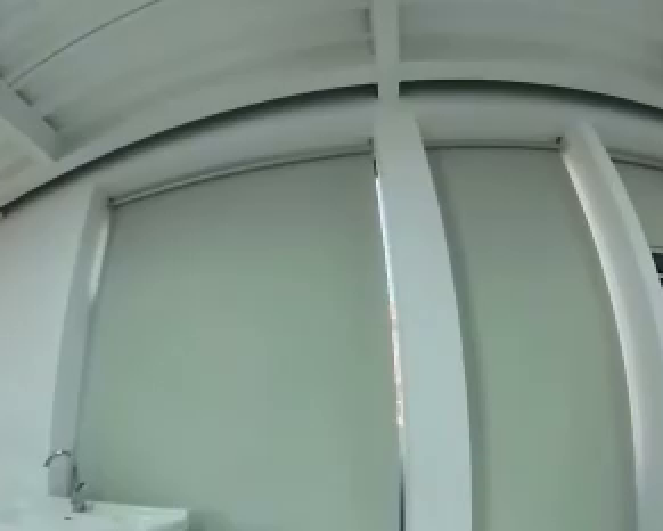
Question: Is the point at (479, 160) located more distant from the camera compared to the point at (361, 352)?
(A) Yes
(B) No
Answer: A

Question: depth of the point at (281, 185)
(A) 1.30 meters
(B) 1.88 meters
Answer: B

Question: Measure the point at (543, 349) to the point at (438, 156), straight line.
(A) 2.31 meters
(B) 1.09 meters
Answer: B

Question: Q: distance between the point at (361, 352) and the point at (281, 185)?
(A) 1.85 meters
(B) 0.52 meters
(C) 0.99 meters
Answer: C

Question: How much distance separates the camera from the point at (586, 445)?
(A) 0.58 meters
(B) 1.13 meters
Answer: B

Question: depth from camera for the point at (543, 349)
(A) 1.35 meters
(B) 0.62 meters
Answer: A

